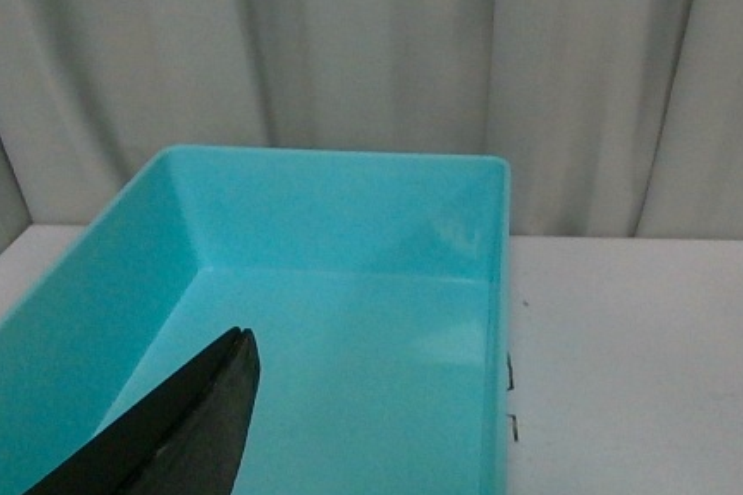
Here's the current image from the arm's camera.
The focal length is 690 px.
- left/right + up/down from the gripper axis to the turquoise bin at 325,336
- Left by 9.8 centimeters and down by 24.5 centimeters
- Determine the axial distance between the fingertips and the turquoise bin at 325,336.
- About 27.0 centimeters
